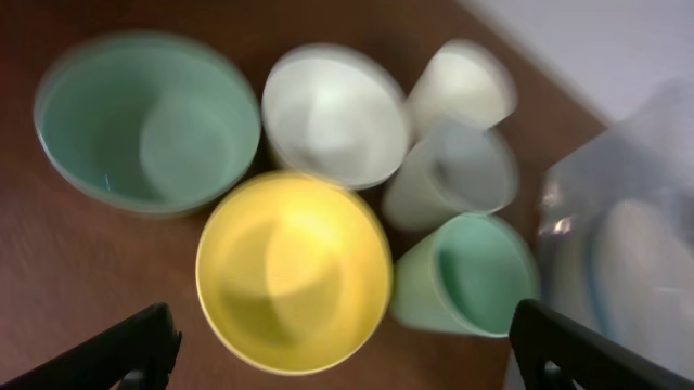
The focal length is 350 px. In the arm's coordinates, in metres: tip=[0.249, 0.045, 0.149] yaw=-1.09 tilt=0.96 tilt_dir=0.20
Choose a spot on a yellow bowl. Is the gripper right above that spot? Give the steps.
Yellow bowl: pixel (295, 272)
Going straight down, the gripper lands at: (258, 345)
Gap right in the image ≈ 0.021 m
Gap up in the image ≈ 0.050 m
Image right, in the arm's axes = (cos(yaw), sin(yaw)) = (cos(-1.09), sin(-1.09)) = (0.462, -0.887)
Image up, in the arm's axes = (-sin(yaw), cos(yaw)) = (0.887, 0.462)
Move = gap right * image right + gap up * image up = 0.021 * (0.462, -0.887) + 0.050 * (0.887, 0.462) = (0.054, 0.004) m
New position = tip + move = (0.249, 0.045) + (0.054, 0.004) = (0.303, 0.049) m
Distance to move = sqrt(0.054^2 + 0.004^2) = 0.054 m
Lined up (within 0.02 m)? 0.054 >= 0.02, so no
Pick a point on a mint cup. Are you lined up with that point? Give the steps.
Mint cup: pixel (148, 117)
Going straight down, the gripper lands at: (258, 345)
Gap right in the image ≈ -0.097 m
Gap up in the image ≈ 0.151 m
Image right, in the arm's axes = (cos(yaw), sin(yaw)) = (cos(-1.09), sin(-1.09)) = (0.462, -0.887)
Image up, in the arm's axes = (-sin(yaw), cos(yaw)) = (0.887, 0.462)
Move = gap right * image right + gap up * image up = -0.097 * (0.462, -0.887) + 0.151 * (0.887, 0.462) = (0.089, 0.156) m
New position = tip + move = (0.249, 0.045) + (0.089, 0.156) = (0.338, 0.201) m
Distance to move = sqrt(0.089^2 + 0.156^2) = 0.180 m
Lined up (within 0.02 m)? 0.180 >= 0.02, so no
